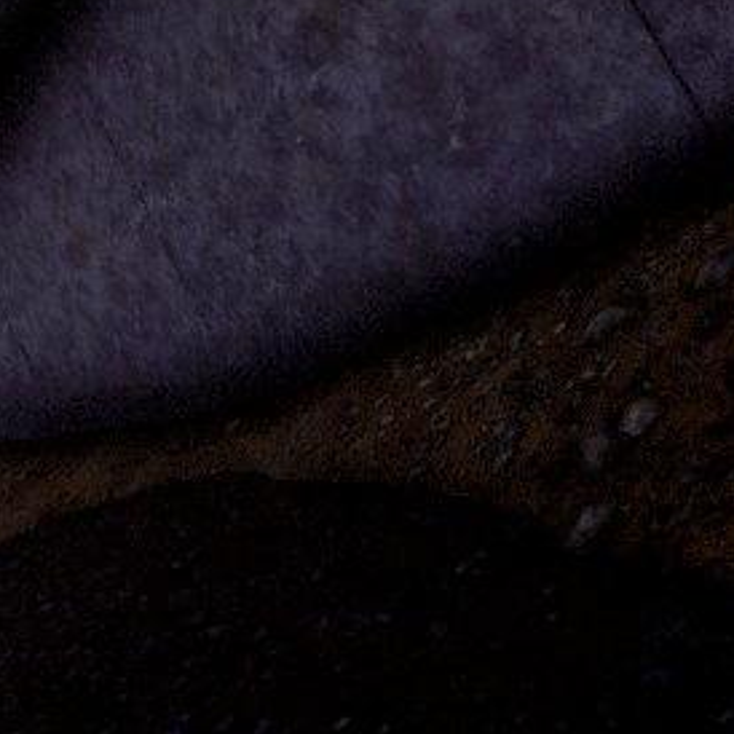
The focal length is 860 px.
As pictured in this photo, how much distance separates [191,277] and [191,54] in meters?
1.76

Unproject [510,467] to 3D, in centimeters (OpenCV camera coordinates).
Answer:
(44, 29, 298)

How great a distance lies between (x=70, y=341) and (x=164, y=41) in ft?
13.2

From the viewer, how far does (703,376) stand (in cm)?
244

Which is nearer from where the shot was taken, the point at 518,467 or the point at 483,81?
the point at 518,467

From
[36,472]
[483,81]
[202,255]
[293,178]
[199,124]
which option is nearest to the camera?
[483,81]

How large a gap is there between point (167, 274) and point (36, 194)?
1996 mm

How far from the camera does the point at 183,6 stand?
15.8ft

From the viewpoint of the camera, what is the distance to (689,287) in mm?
2817

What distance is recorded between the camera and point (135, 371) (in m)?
7.58

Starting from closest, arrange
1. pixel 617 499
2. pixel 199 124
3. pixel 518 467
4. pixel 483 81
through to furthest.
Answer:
1. pixel 617 499
2. pixel 518 467
3. pixel 483 81
4. pixel 199 124

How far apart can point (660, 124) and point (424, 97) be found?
1122mm

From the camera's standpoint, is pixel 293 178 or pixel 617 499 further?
pixel 293 178

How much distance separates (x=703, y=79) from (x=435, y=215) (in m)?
1.50

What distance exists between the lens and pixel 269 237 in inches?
210

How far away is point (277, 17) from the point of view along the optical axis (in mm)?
4364

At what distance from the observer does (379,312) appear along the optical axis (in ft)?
16.3

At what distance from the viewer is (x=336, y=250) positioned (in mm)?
4971

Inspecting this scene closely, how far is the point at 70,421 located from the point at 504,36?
7132 mm

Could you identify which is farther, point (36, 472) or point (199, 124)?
point (36, 472)

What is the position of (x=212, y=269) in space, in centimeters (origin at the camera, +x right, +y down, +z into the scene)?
(-110, -70, 596)

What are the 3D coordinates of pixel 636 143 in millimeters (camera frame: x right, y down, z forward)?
(1050, -904, 3447)

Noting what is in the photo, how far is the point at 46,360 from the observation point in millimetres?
8998
